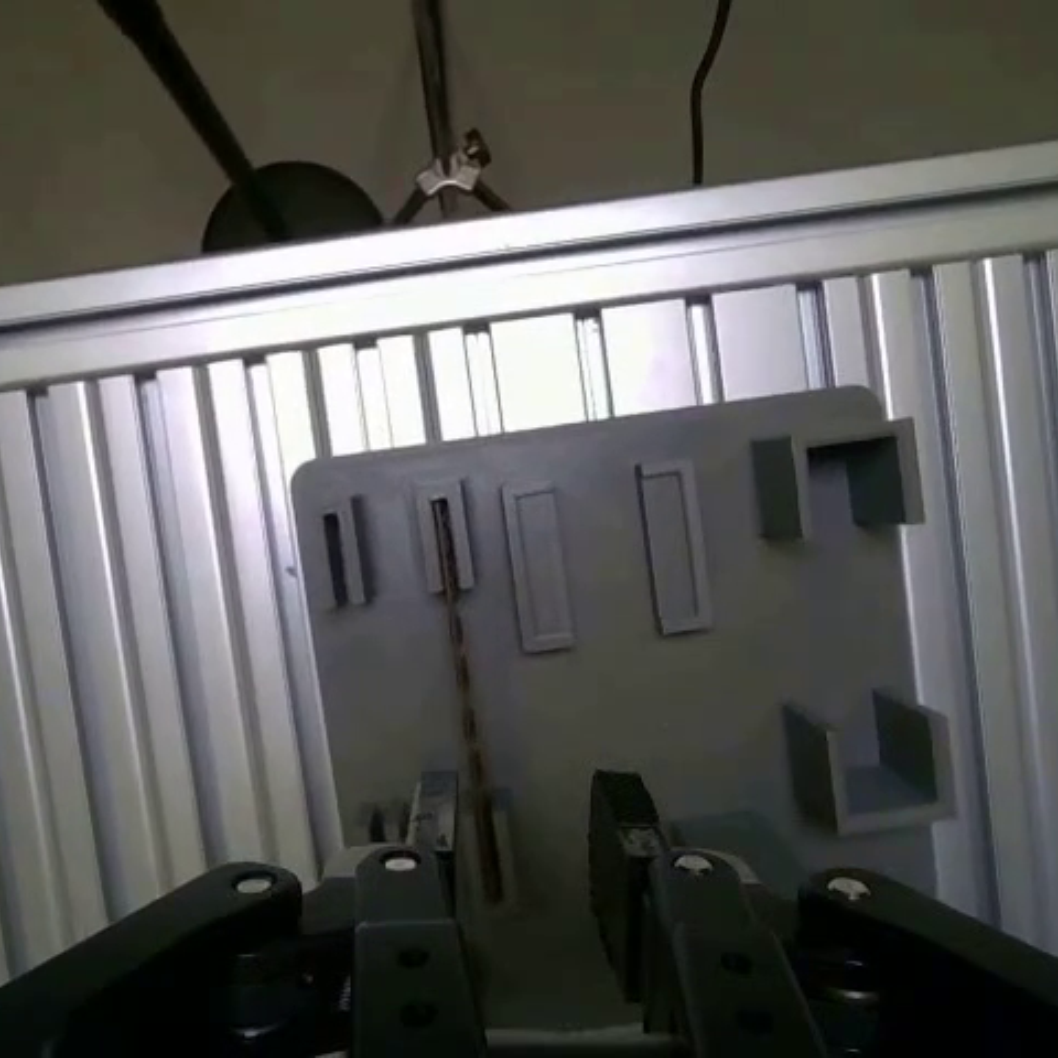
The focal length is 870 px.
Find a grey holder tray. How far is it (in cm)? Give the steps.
Position in the image: (684, 607)
Edge pixels: (333, 759), (911, 679)
Size in the image = √((911 − 333)² + (759 − 679)²) = 584 px
Physical size ≈ 20.7 cm
Distance = focal length × physical size ÷ size in the image = 870 × 20.7 ÷ 584 = 30.8 cm
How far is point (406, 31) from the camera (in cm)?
109.6
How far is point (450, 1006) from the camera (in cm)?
8.2
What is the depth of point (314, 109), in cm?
110.1
